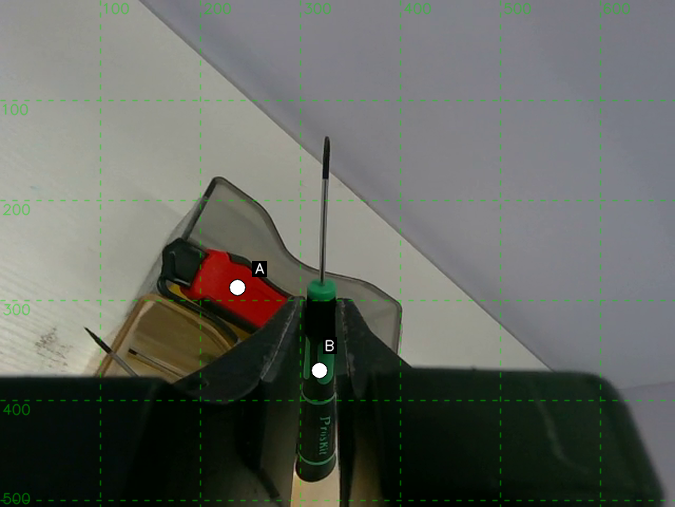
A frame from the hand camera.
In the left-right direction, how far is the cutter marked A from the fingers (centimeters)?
4.4 cm left
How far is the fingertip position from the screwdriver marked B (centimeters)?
approximately 2.3 cm
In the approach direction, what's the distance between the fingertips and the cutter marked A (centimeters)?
approximately 4.2 cm
